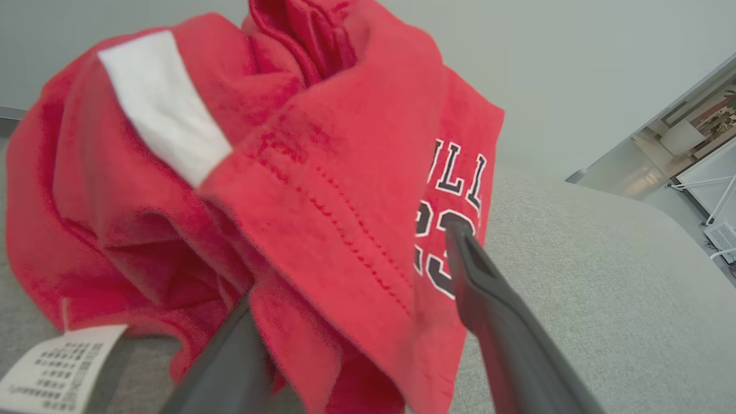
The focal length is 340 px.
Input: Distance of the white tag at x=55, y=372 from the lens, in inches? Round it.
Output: 4 in
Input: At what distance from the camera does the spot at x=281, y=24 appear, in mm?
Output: 103 mm
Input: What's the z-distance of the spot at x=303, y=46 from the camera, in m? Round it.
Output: 0.10 m
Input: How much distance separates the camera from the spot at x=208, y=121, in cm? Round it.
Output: 8 cm
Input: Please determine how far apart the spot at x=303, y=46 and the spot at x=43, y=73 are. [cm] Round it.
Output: 52 cm
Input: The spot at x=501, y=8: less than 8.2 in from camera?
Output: No
